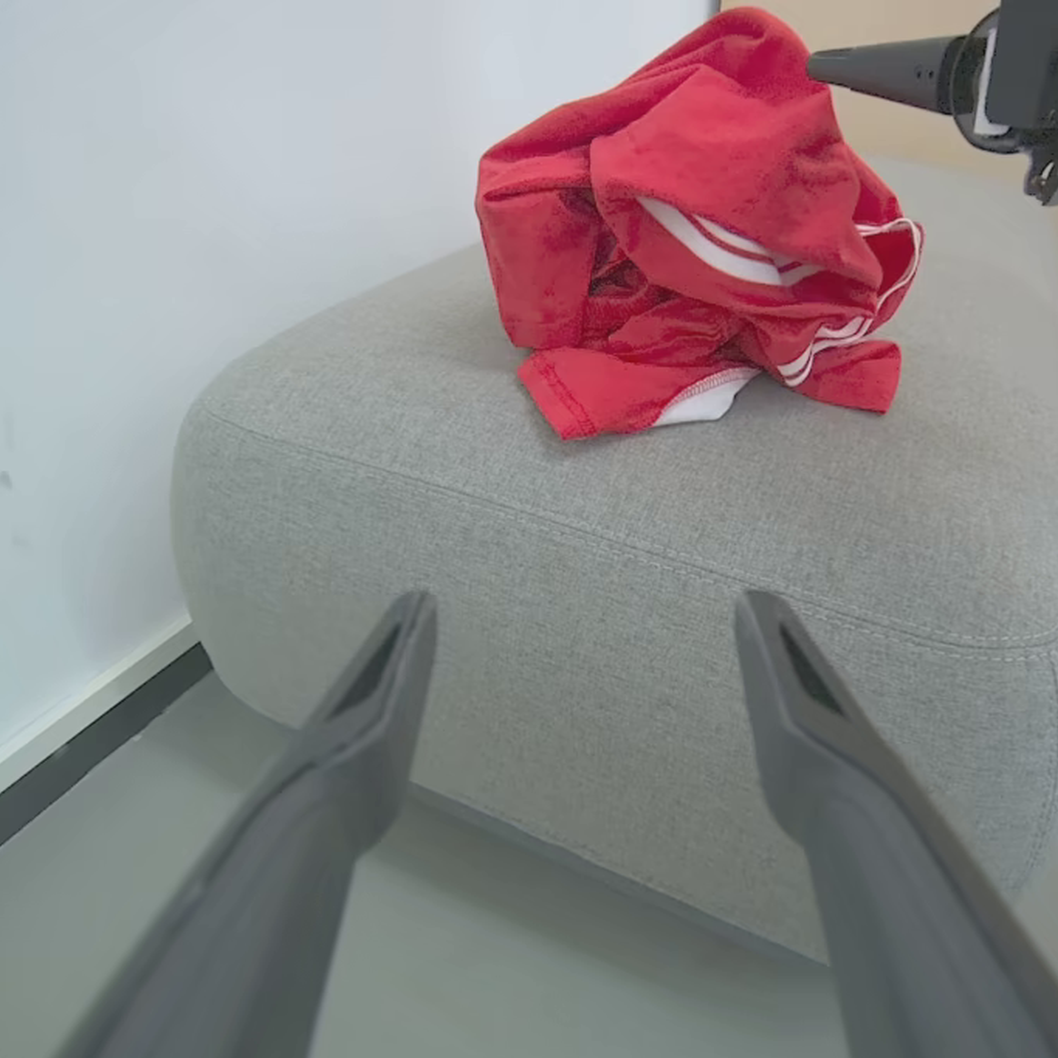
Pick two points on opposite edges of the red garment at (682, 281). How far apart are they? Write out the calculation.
Actual span: about 19.8 cm
Opposite edges: (521, 375), (870, 172)
Span in the image = sqrt((870 - 521)^2 + (375 - 172)^2) = 404 px
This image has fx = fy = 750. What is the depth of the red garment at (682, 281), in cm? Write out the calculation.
Depth = focal length * actual span / span in the image = 750 * 19.8 / 404 = 36.8 cm
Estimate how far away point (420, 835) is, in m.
0.575
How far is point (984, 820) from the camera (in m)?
0.341
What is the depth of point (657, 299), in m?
0.393
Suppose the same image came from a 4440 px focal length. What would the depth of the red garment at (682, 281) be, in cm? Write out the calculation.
Depth = focal length * actual span / span in the image = 4440 * 19.8 / 404 = 217.6 cm
